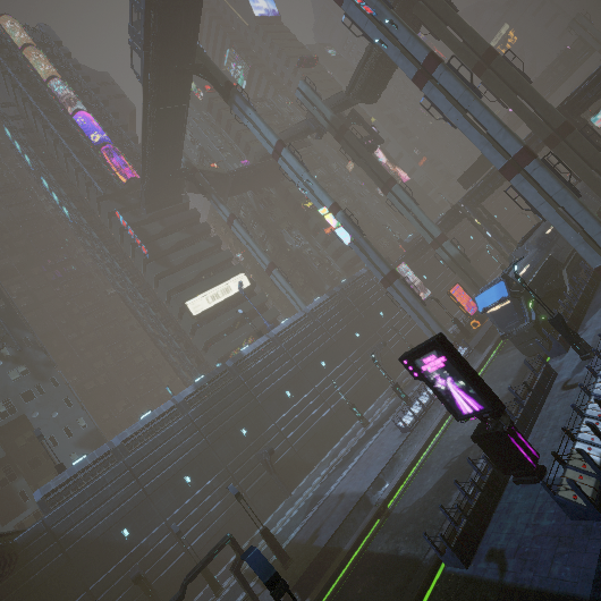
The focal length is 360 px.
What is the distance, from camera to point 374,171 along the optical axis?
43517 mm

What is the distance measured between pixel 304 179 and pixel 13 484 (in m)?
44.4

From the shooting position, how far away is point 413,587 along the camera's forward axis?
13129 millimetres

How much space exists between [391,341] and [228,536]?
32243 mm

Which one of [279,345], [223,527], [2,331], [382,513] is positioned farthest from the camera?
[2,331]

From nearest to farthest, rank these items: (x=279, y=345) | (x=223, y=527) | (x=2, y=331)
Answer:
(x=223, y=527) < (x=279, y=345) < (x=2, y=331)

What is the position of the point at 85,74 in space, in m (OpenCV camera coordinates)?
(-37.30, -39.56, 64.95)

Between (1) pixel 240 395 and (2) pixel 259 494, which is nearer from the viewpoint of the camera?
(2) pixel 259 494

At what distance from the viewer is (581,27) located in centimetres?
6577

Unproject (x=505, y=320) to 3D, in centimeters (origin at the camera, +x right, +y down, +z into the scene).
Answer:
(1383, 133, 2366)

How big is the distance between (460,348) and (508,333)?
10.0 metres

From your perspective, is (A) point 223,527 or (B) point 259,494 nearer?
(A) point 223,527

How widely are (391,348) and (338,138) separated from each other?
27.6 meters

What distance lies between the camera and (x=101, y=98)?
209 ft

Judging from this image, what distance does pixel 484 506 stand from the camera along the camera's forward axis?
501 inches

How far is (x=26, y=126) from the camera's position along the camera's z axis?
63.4m

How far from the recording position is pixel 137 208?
190 ft

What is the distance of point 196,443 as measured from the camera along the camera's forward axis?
1343 inches

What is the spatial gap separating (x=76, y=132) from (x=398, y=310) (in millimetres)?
54570

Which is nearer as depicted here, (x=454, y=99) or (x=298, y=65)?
(x=454, y=99)

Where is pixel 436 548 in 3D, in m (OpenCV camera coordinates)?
(4.64, 8.41, 12.25)

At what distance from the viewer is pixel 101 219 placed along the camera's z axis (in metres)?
58.0

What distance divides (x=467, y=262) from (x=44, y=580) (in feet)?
151
